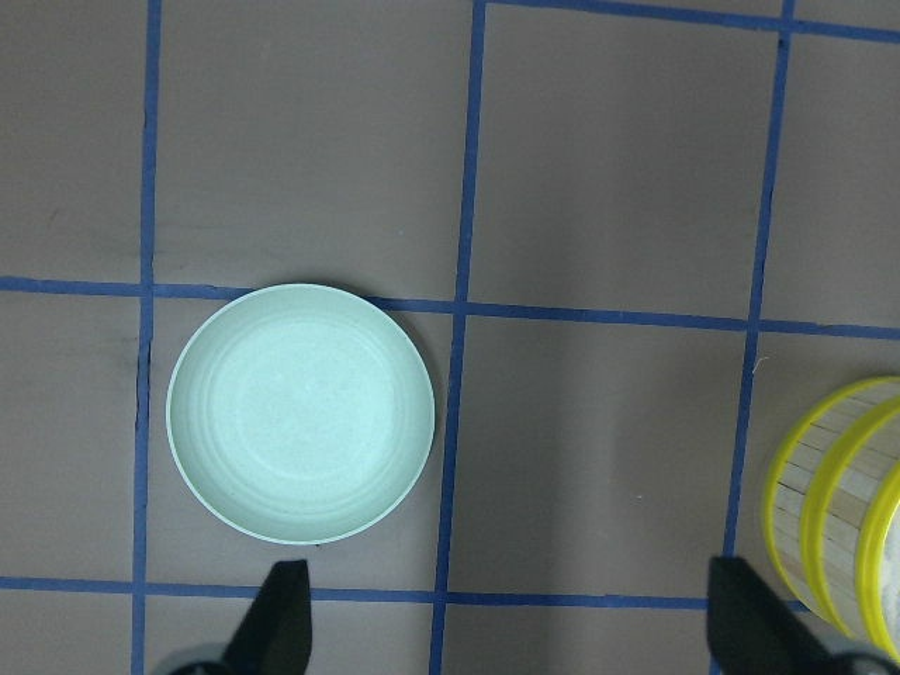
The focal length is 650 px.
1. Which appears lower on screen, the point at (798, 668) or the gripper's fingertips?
the point at (798, 668)
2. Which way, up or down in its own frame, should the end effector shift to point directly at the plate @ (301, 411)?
down
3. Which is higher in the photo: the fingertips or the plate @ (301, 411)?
the plate @ (301, 411)
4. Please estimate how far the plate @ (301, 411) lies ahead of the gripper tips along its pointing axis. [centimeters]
approximately 35.2 centimeters
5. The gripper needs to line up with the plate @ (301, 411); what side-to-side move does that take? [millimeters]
left: 133 millimeters
